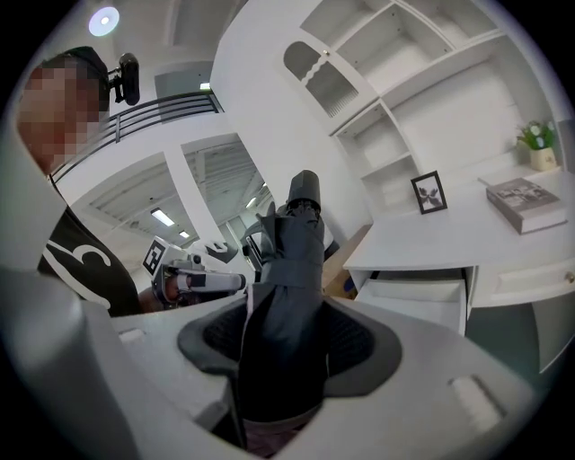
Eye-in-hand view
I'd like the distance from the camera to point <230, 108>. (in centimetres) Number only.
147.1
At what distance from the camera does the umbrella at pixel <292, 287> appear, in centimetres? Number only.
9.5
